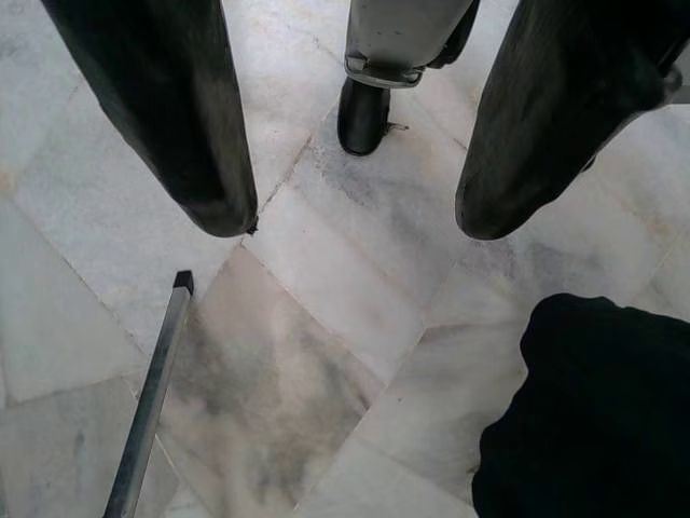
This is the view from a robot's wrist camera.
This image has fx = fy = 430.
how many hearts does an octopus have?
An octopus has three hearts.
Say the depth of pixel x=77, y=386.
About 64.5 centimetres from the camera.
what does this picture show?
A downward view of a marble-look tiled floor with dark tapered shapes at the top, a capped metal bar at lower left and a black wavy-edged shape at lower right.
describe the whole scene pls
The camera looks down at a pale marble-look tiled floor with grey and tan veining. Two dark tapered shapes come in from the top, with a grey part ending in a black rounded tip between them. A thin metal bar with a black cap is at lower left, and a black shape with a wavy edge fills the lower right.
At what distance from the camera does the point at x=360, y=114 appear?
Depth: 57.3 centimetres.
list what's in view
Two dark tapered finger-like shapes, a grey part with a black rounded end, a metal bar with a black end cap, a black wavy-edged shape and a marble-look tiled floor.
